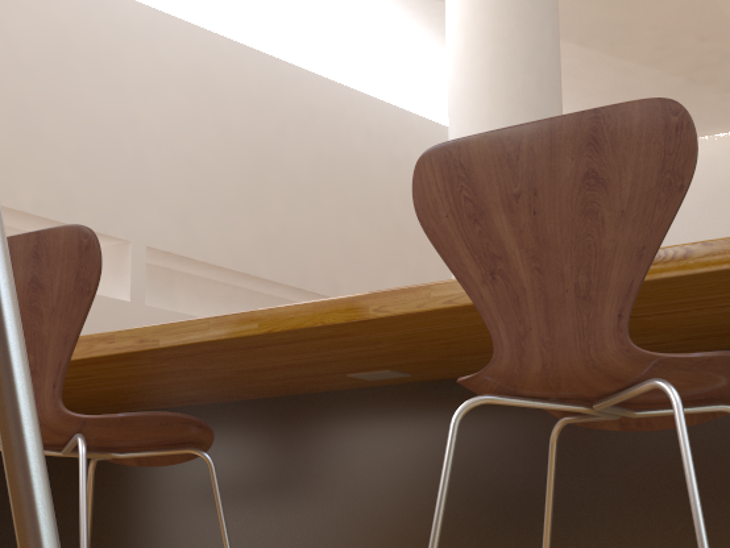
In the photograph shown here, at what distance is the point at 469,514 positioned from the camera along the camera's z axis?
2.65 metres

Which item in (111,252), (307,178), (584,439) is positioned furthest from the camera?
(307,178)

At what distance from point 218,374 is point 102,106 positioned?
8.89 feet

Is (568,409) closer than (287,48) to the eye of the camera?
Yes

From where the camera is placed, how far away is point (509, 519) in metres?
2.59

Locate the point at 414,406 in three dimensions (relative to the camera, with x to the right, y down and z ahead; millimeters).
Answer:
(118, 318, 2794)

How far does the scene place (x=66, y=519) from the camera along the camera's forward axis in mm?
3395

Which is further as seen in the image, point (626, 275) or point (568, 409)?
point (568, 409)

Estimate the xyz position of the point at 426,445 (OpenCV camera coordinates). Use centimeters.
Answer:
(14, 41, 276)

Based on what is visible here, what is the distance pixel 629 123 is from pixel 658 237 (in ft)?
0.46

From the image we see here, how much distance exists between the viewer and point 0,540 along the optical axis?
11.6 feet

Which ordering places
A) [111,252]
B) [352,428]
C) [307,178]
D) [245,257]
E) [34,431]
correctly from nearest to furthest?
[34,431] → [352,428] → [111,252] → [245,257] → [307,178]

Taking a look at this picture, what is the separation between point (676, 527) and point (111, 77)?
139 inches

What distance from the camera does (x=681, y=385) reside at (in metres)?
1.41

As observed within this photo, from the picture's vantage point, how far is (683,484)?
2378mm

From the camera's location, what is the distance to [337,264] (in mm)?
6322

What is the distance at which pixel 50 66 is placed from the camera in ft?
16.0

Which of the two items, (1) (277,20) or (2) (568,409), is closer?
(2) (568,409)

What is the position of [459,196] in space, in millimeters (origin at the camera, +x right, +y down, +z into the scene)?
(121, -99, 1505)

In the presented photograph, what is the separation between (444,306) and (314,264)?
4.23 meters

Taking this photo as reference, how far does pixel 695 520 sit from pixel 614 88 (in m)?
6.55

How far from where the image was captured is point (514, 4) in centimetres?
426

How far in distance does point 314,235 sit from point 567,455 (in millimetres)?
3757
